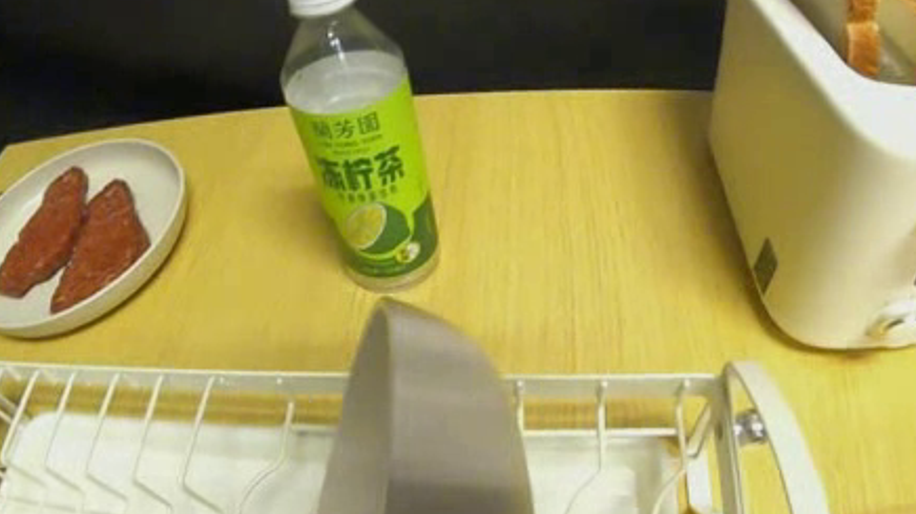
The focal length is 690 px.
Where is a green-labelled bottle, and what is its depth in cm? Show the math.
Pixel: (358, 139)
Edges: (300, 137), (417, 114)
Span in pixels = sqrt((417 - 300)^2 + (137 - 114)^2) = 119 px
True span ≈ 5.8 cm
Distance from the camera = focal length * true span / span in pixels = 690 * 5.8 / 119 = 33.6 cm
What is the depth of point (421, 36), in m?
0.541
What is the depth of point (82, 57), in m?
0.552
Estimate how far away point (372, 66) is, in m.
0.298
